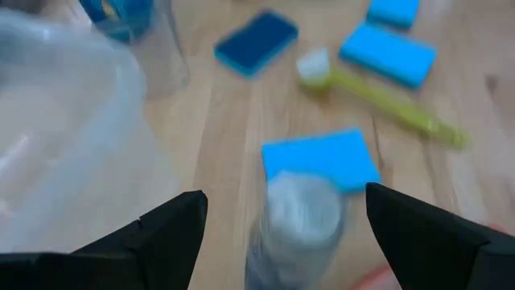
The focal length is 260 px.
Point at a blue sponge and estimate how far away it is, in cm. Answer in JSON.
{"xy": [331, 156], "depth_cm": 25.4}
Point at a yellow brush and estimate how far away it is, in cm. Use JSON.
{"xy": [319, 76], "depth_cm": 29.1}
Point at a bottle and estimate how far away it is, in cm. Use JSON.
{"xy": [298, 228], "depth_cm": 7.9}
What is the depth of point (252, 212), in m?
0.24
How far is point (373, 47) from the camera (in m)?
0.32
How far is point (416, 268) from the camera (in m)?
0.08
